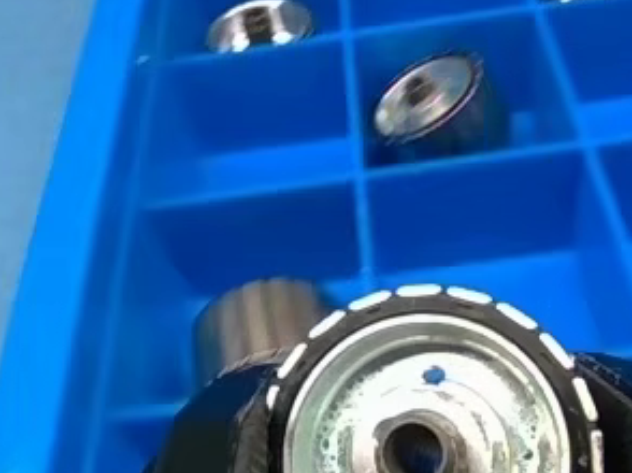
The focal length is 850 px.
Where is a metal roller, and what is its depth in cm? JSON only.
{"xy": [252, 321], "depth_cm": 16.3}
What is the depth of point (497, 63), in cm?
22.5
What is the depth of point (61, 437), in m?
0.133
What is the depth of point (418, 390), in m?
0.094
